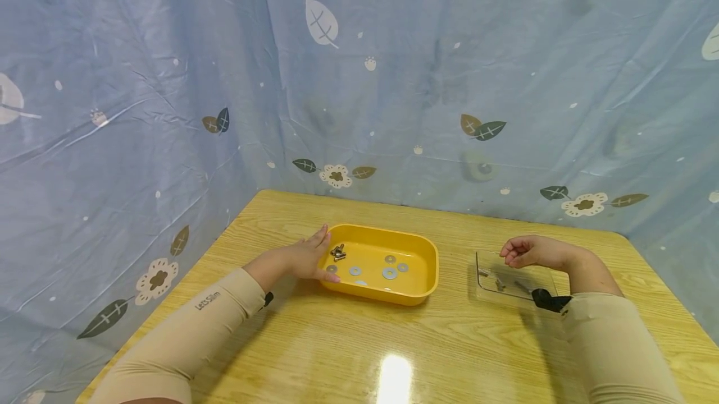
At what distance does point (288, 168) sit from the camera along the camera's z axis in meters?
0.732

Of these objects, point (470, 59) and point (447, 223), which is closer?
point (470, 59)

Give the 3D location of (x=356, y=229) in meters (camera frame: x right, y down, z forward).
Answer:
(-0.005, 0.073, 0.637)

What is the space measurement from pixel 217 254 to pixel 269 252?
0.844 ft

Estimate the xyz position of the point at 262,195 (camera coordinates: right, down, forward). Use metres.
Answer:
(-0.285, -0.023, 0.781)

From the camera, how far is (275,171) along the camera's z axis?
75.3 cm

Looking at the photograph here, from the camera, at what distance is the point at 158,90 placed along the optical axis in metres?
0.400

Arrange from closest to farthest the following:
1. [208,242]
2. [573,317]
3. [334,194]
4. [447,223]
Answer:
[573,317] → [208,242] → [447,223] → [334,194]

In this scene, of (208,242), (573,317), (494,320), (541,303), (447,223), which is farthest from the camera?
(447,223)

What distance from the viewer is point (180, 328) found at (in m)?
0.313

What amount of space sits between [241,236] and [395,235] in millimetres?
382

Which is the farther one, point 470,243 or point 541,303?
point 470,243

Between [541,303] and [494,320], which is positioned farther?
[494,320]

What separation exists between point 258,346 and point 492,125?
2.089 ft

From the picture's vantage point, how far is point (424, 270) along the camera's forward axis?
0.565 meters

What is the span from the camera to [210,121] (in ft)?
1.817

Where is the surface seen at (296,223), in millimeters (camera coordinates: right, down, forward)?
(-165, 63, 693)

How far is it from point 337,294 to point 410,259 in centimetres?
18.2

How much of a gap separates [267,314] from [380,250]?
274 mm

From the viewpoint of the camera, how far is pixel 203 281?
0.548m

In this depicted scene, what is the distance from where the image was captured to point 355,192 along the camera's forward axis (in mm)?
753

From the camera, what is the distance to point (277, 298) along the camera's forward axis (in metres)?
0.518

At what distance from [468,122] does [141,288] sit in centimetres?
69.9
